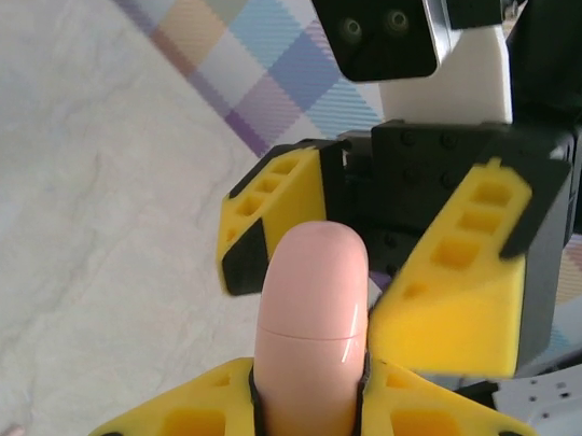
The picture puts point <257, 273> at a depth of 15 centimeters.
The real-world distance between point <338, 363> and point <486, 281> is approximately 4 centimeters.
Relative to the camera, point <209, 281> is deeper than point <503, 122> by 30 centimeters.
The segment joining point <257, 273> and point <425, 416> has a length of 9 centimeters.
